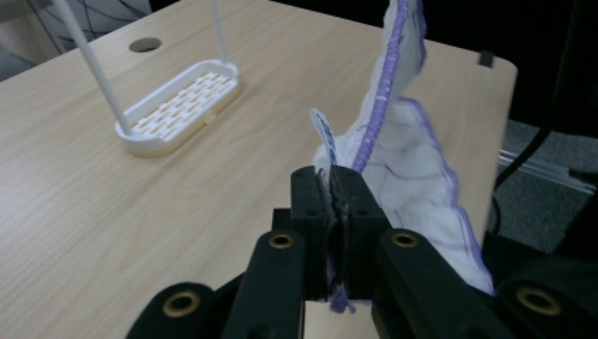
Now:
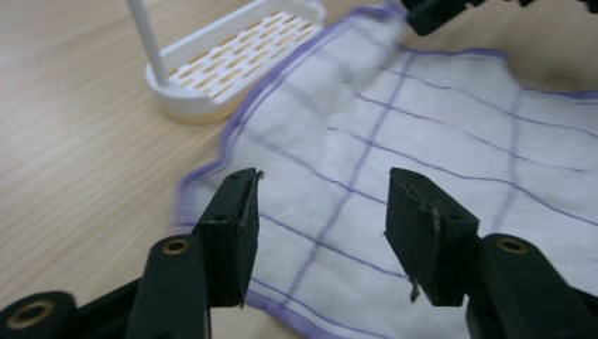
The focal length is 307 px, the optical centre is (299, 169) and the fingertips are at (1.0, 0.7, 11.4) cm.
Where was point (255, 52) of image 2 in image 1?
[191, 104]
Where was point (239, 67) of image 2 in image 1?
[180, 115]
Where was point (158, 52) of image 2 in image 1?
[122, 113]
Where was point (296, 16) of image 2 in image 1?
[220, 74]
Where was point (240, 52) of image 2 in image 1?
[180, 105]
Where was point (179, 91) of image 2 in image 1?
[140, 136]
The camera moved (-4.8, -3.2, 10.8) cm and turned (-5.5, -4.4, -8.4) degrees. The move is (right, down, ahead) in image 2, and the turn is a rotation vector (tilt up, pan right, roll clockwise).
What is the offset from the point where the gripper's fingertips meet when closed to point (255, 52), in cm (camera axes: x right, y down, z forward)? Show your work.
In image 1: (191, 104)
Lens distortion: small
With the camera's turn undone = (191, 104) rotated by (5.5, 4.4, 8.4) degrees = (227, 61)
Disparity in x = 227 - 255 = -28 px
Pixels from centre = 227 - 299 = -72 px
Depth = (focal length * move right - pixels from centre * move ahead) / disparity = (307 * (-4.8) - (-72) * 10.8) / (-28) = (-1473.6 - (-777.6)) / (-28) = -696 / (-28) = 24.9 cm
Right of the camera = (x - centre x) * depth / focal length = (255 - 299) * 24.9 / 307 = -3.6 cm
Down from the camera = (y - centre y) * depth / focal length = (52 - 169) * 24.9 / 307 = -9.5 cm
Offset = (right, down, depth) - fingertips = (-3.6, -9.5, 24.9) - (1.0, 0.7, 11.4) = (-4.6, -10.2, 13.5) cm
Would the fingertips close on that exact spot? no
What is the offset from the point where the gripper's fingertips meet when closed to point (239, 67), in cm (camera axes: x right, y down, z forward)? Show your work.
In image 1: (180, 115)
Lens distortion: small
With the camera's turn undone = (180, 115) rotated by (5.5, 4.4, 8.4) degrees = (215, 71)
Disparity in x = 215 - 239 = -24 px
Pixels from centre = 215 - 299 = -84 px
Depth = (focal length * move right - pixels from centre * move ahead) / disparity = (307 * (-4.8) - (-84) * 10.8) / (-24) = (-1473.6 - (-907.2)) / (-24) = -566.4 / (-24) = 23.6 cm
Right of the camera = (x - centre x) * depth / focal length = (239 - 299) * 23.6 / 307 = -4.6 cm
Down from the camera = (y - centre y) * depth / focal length = (67 - 169) * 23.6 / 307 = -7.8 cm
Offset = (right, down, depth) - fingertips = (-4.6, -7.8, 23.6) - (1.0, 0.7, 11.4) = (-5.6, -8.5, 12.2) cm
Would the fingertips close on that exact spot? no
